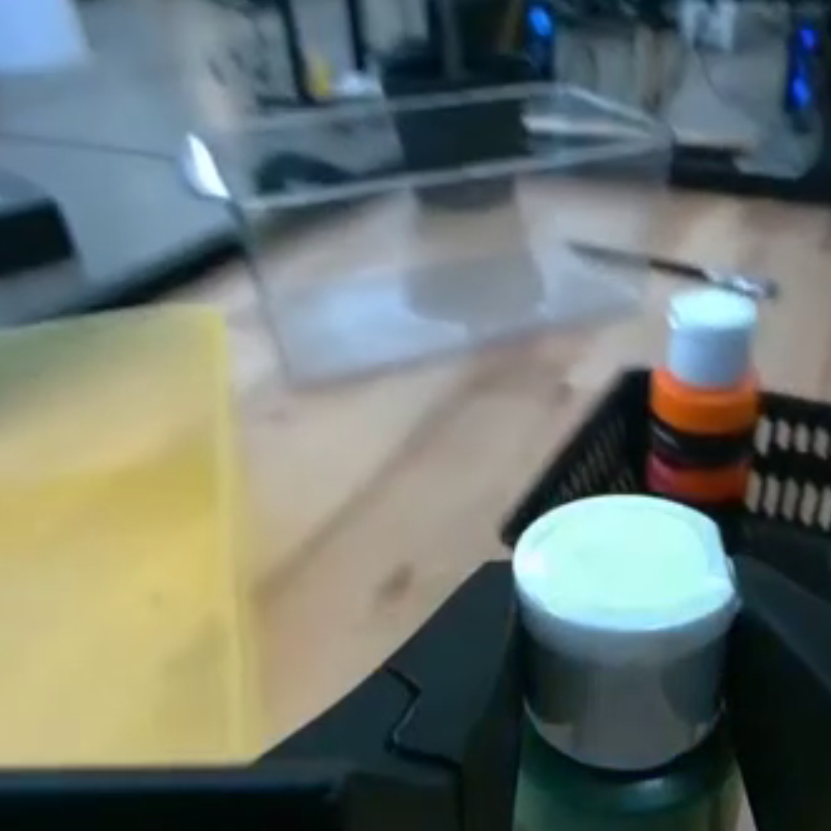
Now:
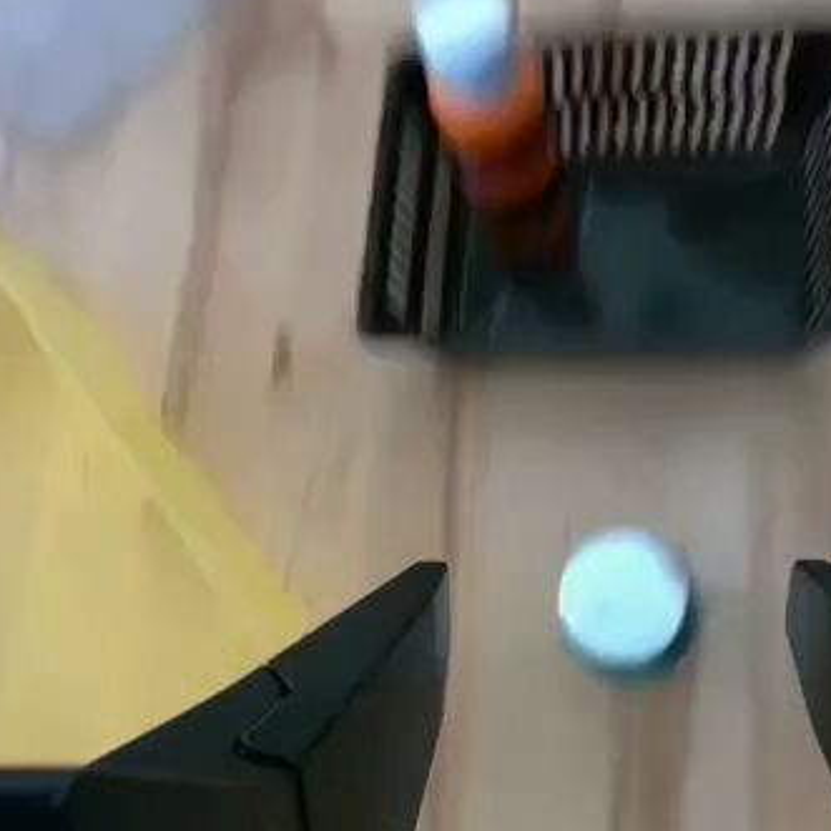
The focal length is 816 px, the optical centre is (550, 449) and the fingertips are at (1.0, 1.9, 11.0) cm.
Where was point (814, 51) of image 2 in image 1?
out of view
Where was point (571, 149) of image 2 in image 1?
[757, 503]
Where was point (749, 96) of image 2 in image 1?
out of view
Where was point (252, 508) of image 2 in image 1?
[287, 688]
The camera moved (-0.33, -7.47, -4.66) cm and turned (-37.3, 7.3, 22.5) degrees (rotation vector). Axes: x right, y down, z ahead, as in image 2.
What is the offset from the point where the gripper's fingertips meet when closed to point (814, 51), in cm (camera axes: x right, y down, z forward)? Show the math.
In image 1: out of view, so can't triangulate
Depth by eye ≈ 26.1 cm
Right of the camera ≈ 8.5 cm
Down from the camera ≈ -12.9 cm
Offset = (right, down, depth) - fingertips = (8.5, -12.9, 26.1) - (1.0, 1.9, 11.0) = (7.5, -14.8, 15.1) cm
Between the fingers? no
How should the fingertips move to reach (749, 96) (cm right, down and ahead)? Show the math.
In image 1: out of view, so can't triangulate
Depth by eye ≈ 28.0 cm
Right of the camera = (x - centre x) * depth / focal length = (749 - 550) * 28.0 / 816 = 6.8 cm
Down from the camera = (y - centre y) * depth / focal length = (96 - 449) * 28.0 / 816 = -12.1 cm
Offset = (right, down, depth) - fingertips = (6.8, -12.1, 28.0) - (1.0, 1.9, 11.0) = (5.8, -14.0, 17.0) cm
Between the fingers? no
